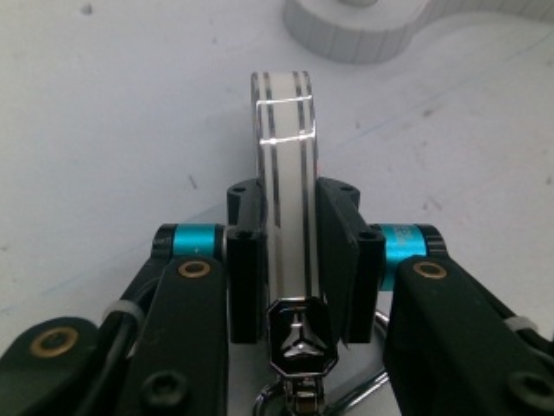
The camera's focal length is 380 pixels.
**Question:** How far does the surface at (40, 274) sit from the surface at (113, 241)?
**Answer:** 2.2 cm

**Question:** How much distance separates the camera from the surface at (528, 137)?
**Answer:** 14.9 cm

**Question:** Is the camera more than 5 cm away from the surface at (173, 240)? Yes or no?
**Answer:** yes

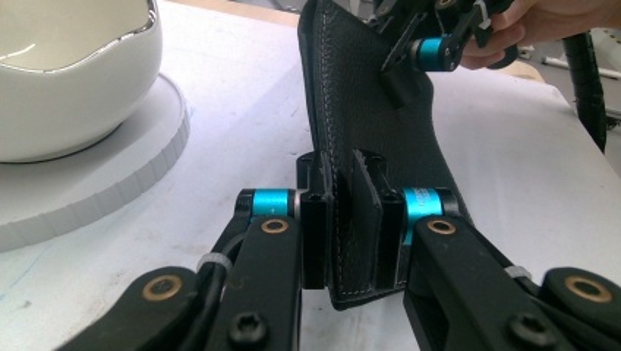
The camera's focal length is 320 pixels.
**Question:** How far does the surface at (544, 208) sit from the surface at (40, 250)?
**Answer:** 26.8 cm

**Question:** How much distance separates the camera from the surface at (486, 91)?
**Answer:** 30.8 cm

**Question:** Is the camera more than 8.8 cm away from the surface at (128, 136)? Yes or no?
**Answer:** yes

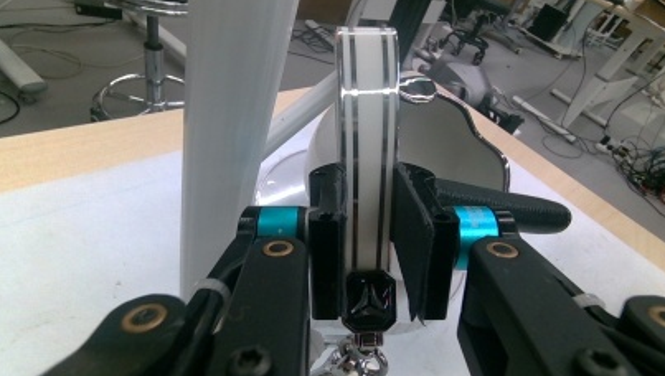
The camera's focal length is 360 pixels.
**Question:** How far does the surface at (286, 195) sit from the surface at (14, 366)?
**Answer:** 16.9 cm

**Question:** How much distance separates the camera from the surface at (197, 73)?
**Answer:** 7.7 cm

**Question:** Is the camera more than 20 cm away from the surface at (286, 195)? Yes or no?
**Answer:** yes

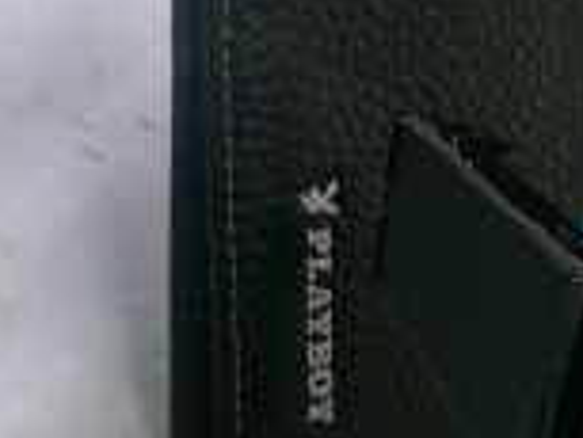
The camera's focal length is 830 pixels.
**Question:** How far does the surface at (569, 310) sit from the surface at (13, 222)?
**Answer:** 9.2 cm

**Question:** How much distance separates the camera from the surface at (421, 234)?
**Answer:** 9.5 cm

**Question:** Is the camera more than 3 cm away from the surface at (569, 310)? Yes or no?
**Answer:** yes

